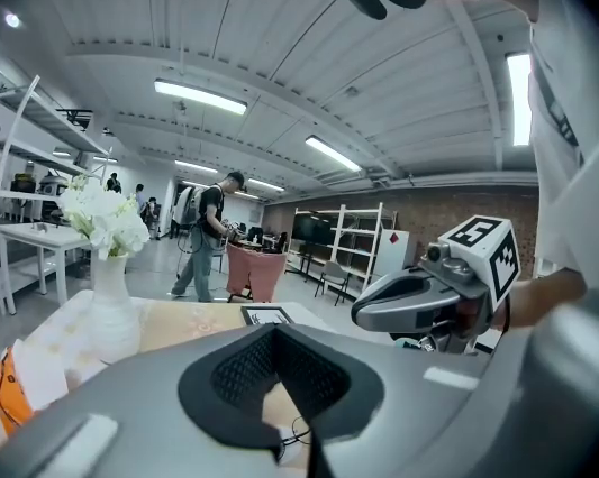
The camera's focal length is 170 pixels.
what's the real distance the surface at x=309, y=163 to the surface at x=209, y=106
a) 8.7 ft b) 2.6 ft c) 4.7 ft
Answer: a) 8.7 ft
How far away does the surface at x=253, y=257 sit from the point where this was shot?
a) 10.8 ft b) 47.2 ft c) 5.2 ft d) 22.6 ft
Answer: c) 5.2 ft
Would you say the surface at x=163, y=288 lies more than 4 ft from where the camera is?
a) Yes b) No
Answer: a) Yes
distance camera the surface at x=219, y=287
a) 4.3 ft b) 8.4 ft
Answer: b) 8.4 ft
